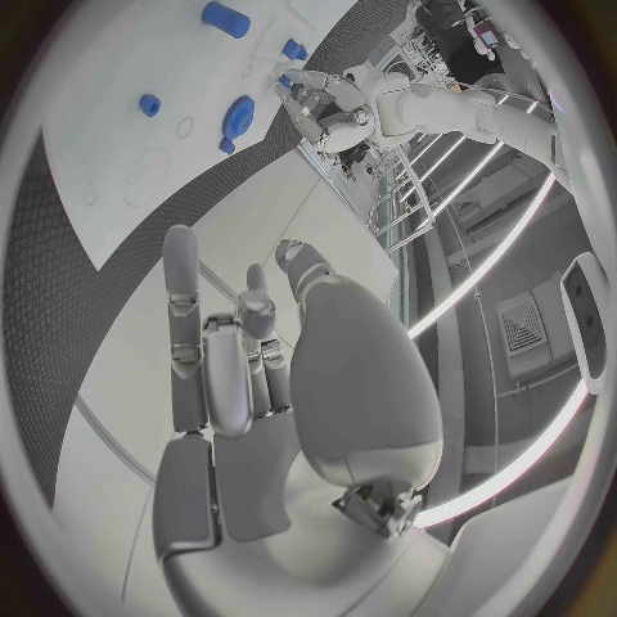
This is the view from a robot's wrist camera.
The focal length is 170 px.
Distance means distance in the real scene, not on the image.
The estimated distance from point (293,153) to point (427,338) is 222.0 centimetres.
As far as I can tell, point (206,275) is 95.6 centimetres from the camera.
From the lens, point (429,261) is about 214.1 centimetres away.
As the crow flies, point (429,261) to point (428,359) is 117.3 centimetres.
